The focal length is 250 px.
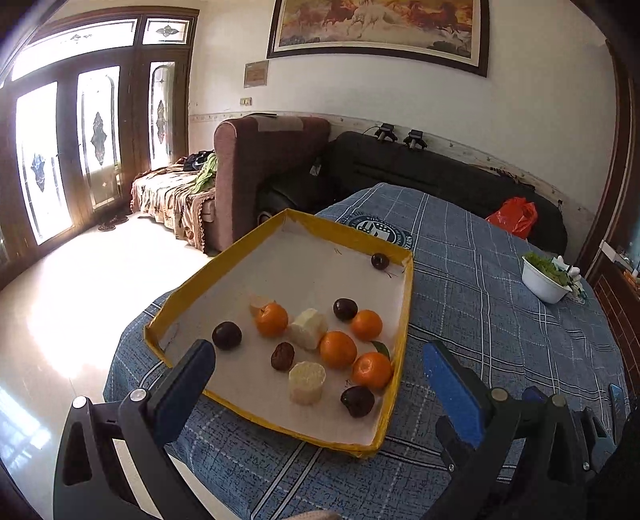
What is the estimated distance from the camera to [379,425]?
6.69 inches

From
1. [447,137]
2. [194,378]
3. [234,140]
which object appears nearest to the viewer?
[194,378]

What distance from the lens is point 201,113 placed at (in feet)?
7.78

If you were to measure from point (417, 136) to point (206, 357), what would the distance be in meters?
1.81

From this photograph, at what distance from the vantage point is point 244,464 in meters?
0.14

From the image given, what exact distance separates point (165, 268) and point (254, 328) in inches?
61.42

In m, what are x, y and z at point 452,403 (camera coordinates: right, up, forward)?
(0.050, -0.050, 0.072)

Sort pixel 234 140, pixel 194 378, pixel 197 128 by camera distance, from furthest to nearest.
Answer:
pixel 197 128 > pixel 234 140 > pixel 194 378

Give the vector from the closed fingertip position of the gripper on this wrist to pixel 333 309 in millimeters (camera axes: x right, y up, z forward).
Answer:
(17, -12, 154)

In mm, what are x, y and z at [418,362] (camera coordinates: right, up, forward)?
(114, -107, 251)

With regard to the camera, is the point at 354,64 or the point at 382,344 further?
the point at 354,64

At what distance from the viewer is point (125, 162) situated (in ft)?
6.42

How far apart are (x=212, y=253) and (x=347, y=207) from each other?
53.88 inches

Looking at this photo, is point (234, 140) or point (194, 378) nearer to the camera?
point (194, 378)

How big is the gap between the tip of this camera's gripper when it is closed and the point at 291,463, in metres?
0.12

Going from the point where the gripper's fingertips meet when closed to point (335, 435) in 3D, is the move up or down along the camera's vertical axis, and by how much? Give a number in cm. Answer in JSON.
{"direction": "down", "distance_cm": 10.7}

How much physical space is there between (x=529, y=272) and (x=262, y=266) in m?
0.52

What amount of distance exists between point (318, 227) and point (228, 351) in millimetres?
260

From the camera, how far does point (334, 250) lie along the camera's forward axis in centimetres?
40.8

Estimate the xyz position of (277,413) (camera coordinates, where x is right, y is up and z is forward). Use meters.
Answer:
(-0.036, -0.124, 0.185)

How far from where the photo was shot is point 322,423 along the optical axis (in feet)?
0.60

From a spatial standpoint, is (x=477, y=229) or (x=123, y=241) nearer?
(x=477, y=229)

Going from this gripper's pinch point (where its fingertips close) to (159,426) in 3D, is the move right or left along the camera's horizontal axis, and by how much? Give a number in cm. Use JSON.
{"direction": "left", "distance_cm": 4.9}

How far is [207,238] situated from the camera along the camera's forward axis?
5.348ft

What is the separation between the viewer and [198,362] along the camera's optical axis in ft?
0.28

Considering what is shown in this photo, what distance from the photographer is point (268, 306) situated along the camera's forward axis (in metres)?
0.25

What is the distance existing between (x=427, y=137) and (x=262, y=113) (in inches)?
45.86
